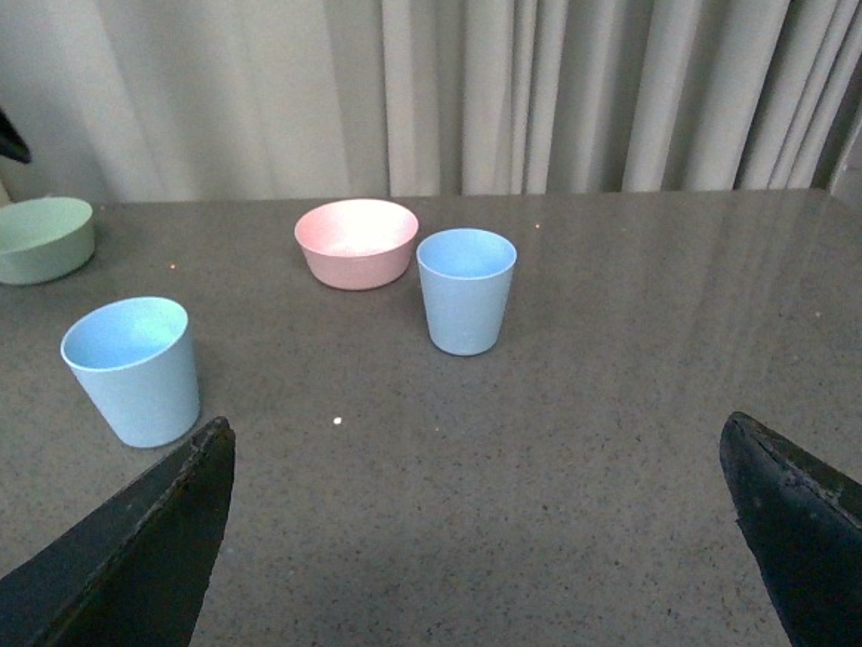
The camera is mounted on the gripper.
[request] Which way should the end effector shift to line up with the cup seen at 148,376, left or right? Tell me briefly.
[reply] Left, that's it.
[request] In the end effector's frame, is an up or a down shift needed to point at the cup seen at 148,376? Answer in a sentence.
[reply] It's down in the gripper's frame.
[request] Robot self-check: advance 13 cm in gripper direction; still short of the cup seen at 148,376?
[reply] Yes
